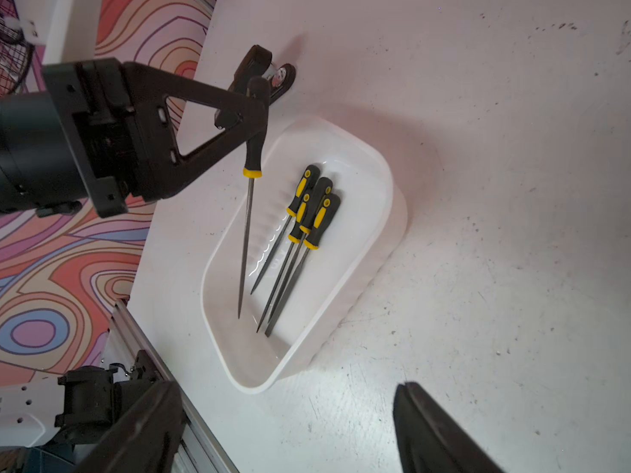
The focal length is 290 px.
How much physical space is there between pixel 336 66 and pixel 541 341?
13.60 inches

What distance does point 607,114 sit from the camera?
210mm

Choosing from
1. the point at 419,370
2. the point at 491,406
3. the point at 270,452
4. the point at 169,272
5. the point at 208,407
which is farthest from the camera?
the point at 169,272

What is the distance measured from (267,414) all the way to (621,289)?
1.061ft

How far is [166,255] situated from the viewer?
568 mm

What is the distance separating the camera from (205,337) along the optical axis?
1.414 ft

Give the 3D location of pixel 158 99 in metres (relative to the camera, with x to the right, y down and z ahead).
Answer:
(-0.091, -0.074, 0.158)

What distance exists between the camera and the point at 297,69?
428 mm

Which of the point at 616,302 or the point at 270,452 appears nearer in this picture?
the point at 616,302

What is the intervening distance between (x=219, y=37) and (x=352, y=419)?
712 millimetres

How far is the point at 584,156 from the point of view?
0.698ft

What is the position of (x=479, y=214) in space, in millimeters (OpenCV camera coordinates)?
(130, -17, 242)

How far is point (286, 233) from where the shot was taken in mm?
370

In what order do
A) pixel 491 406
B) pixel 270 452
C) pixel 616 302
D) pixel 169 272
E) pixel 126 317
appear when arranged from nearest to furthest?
pixel 616 302
pixel 491 406
pixel 270 452
pixel 169 272
pixel 126 317

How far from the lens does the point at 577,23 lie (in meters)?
0.231

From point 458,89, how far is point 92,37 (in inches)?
11.20

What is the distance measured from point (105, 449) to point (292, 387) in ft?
0.915

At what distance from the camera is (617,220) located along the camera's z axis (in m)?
0.197

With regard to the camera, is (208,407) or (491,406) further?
(208,407)

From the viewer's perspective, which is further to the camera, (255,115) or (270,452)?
(270,452)

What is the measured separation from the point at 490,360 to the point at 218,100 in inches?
9.97

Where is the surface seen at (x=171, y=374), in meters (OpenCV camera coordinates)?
(-0.249, 0.220, 0.473)

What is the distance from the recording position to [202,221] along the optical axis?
508mm
